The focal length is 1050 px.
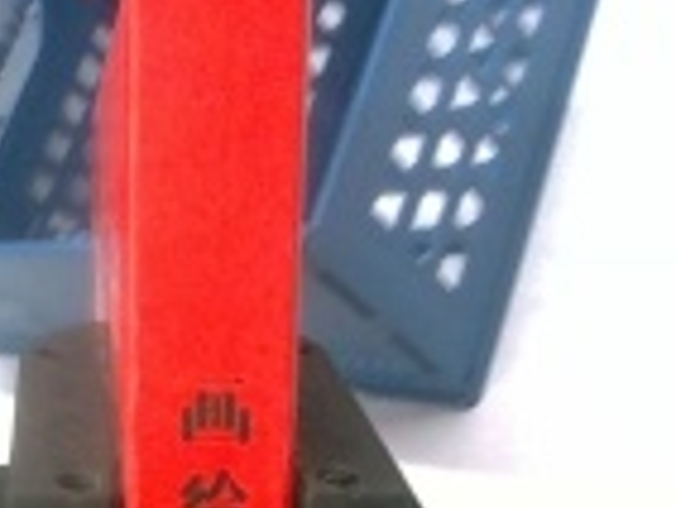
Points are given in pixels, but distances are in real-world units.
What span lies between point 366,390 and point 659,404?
0.277 feet

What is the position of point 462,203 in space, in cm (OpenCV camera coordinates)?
(3.4, -1.4, 33.1)

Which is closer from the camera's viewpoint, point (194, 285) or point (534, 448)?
point (194, 285)

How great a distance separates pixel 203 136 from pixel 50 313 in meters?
0.317

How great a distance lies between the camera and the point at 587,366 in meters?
0.311

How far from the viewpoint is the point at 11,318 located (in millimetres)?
407

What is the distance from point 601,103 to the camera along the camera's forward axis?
0.355m

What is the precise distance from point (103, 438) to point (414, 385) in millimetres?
238

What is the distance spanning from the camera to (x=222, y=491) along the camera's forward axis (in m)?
0.081

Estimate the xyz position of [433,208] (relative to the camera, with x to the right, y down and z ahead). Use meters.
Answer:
(0.026, -0.013, 0.320)

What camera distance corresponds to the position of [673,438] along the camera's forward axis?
289 mm

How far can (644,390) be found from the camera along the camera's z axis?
0.300m

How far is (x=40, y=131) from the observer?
394 mm

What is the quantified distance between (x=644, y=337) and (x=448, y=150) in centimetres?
8.0

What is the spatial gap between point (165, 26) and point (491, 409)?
0.256 m

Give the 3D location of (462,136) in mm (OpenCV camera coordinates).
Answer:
(33, -33, 317)

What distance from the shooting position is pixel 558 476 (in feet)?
0.979

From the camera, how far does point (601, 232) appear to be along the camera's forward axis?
1.086 ft

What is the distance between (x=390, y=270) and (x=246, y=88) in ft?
0.686
